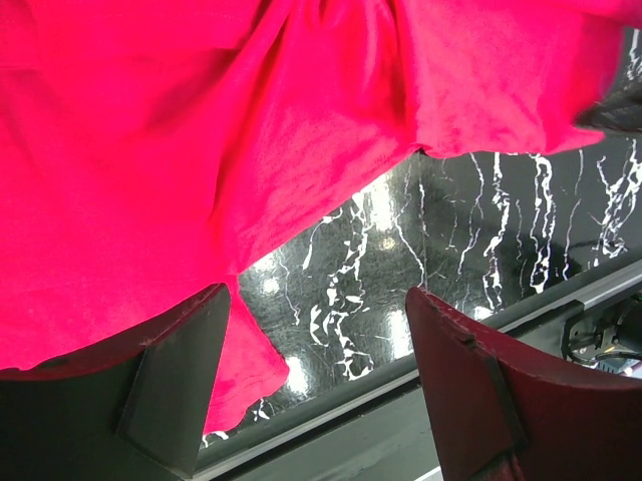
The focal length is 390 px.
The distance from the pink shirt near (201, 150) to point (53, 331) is 13 centimeters.
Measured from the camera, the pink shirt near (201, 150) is 21 centimeters away.
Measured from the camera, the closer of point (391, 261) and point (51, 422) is point (51, 422).
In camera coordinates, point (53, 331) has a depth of 22 centimeters.
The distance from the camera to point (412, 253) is 32 centimeters.
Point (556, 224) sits 38 centimeters from the camera.
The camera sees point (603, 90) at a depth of 33 centimeters.
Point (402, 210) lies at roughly 30 centimeters from the camera.
